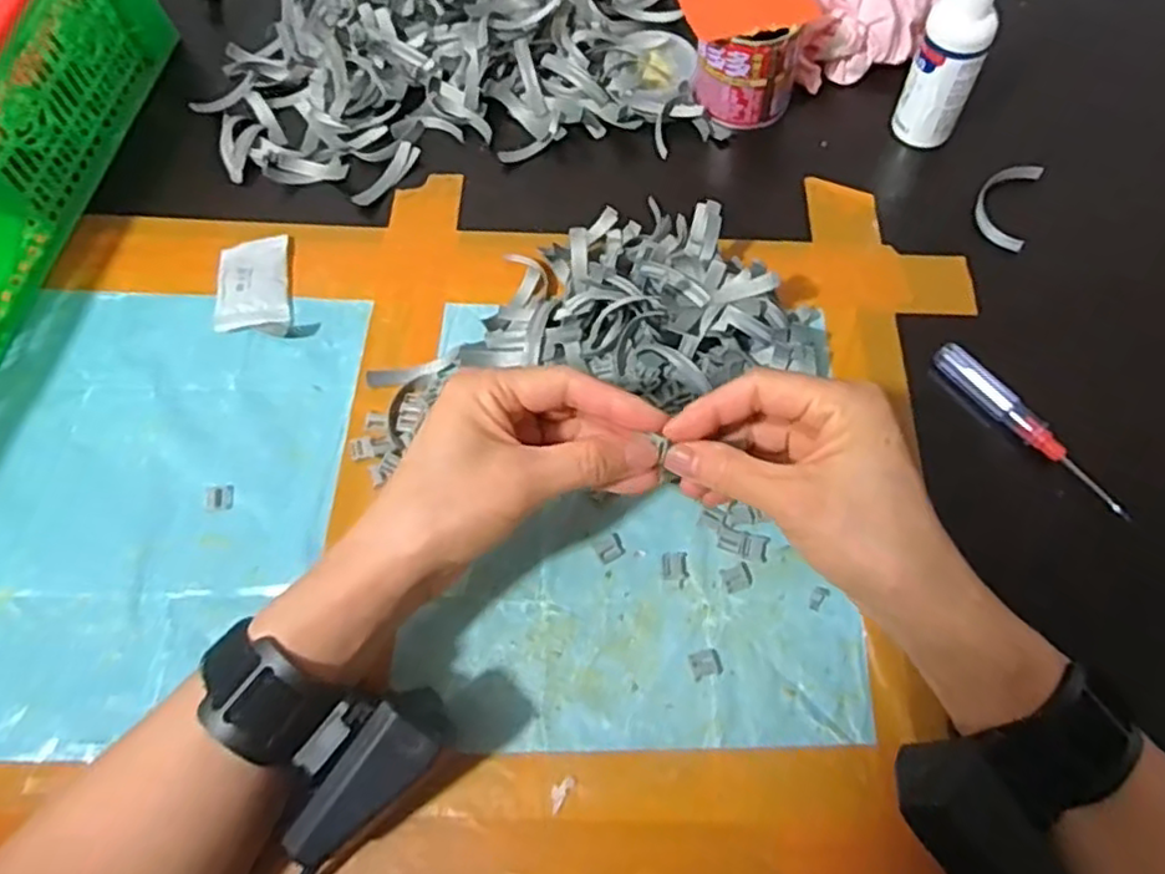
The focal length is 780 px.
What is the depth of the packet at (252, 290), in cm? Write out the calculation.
Edge pixels: (278, 234), (278, 334)
Actual size parallel to the image plane ≈ 5.9 cm
Size in pixels = 334 - 234 = 100 px
Distance from the camera = focal length · actual size / size in pixels = 780 · 5.9 / 100 = 46.0 cm
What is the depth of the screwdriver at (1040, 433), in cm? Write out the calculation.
Edge pixels: (935, 352), (1129, 516)
Actual size parallel to the image plane ≈ 13.5 cm
Size in pixels = √((1129 - 935)² + (516 - 352)²) = 254 px
Distance from the camera = focal length · actual size / size in pixels = 780 · 13.5 / 254 = 41.5 cm
